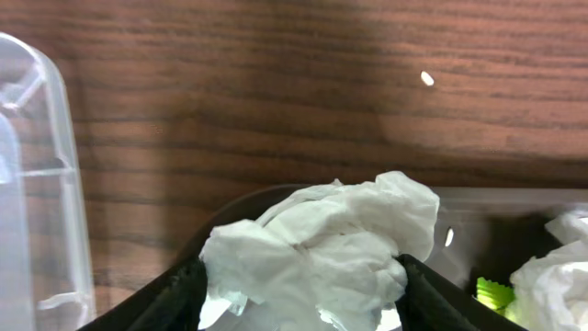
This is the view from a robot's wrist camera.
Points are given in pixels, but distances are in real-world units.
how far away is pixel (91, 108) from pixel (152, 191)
3.8 cm
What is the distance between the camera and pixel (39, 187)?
10.6 cm
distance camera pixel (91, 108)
11.1 cm
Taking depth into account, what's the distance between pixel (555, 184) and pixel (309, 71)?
11.6 cm
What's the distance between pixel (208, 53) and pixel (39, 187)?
7.8 cm
